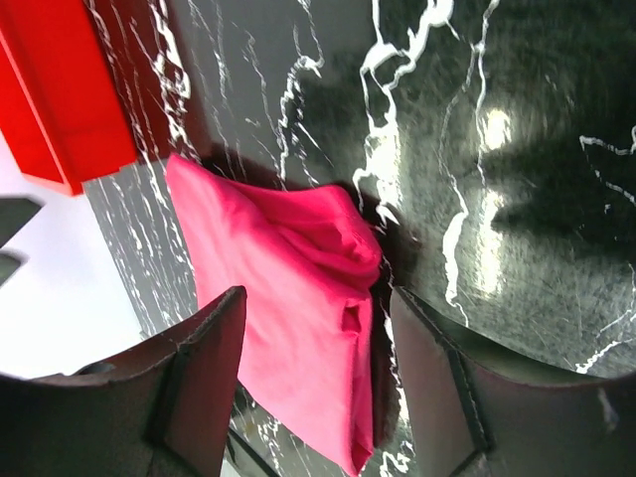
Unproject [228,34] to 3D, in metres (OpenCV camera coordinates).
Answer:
(-0.056, -0.124, 0.229)

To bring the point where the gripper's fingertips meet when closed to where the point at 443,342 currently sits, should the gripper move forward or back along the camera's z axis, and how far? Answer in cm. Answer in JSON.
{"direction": "back", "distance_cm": 5.9}

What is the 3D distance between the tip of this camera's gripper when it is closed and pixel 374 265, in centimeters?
5.3

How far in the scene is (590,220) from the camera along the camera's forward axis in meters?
0.13

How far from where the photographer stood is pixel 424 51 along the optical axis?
14.6cm

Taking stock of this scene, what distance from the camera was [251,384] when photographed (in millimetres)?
339

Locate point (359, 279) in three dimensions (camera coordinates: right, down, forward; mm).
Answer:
(19, 19, 196)

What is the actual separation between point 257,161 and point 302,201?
5.8 cm

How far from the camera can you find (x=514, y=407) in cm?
5.4

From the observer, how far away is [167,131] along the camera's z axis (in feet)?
1.14

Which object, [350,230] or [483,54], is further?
[350,230]

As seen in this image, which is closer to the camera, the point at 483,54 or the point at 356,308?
the point at 483,54

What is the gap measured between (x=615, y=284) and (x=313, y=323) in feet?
0.46

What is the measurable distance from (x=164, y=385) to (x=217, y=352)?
34 millimetres

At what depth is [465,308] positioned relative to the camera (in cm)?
18.1

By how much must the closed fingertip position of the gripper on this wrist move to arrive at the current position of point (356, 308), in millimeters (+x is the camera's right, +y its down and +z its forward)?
(19, 14, 48)

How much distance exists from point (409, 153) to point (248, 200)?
11.9 centimetres

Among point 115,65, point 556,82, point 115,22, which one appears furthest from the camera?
point 115,65

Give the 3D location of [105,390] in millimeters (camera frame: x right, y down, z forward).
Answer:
(-29, 20, 53)

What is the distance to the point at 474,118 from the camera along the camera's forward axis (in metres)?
0.14

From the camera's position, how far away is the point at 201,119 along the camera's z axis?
0.29 m

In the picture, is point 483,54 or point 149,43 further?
point 149,43

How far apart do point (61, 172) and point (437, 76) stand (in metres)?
0.37

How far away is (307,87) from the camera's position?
0.653 ft

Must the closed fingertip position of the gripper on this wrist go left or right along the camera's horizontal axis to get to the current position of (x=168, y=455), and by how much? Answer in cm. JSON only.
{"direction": "left", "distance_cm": 2.8}

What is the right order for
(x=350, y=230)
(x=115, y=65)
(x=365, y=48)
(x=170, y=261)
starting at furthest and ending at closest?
(x=170, y=261), (x=115, y=65), (x=350, y=230), (x=365, y=48)

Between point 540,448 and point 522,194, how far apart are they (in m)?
0.11
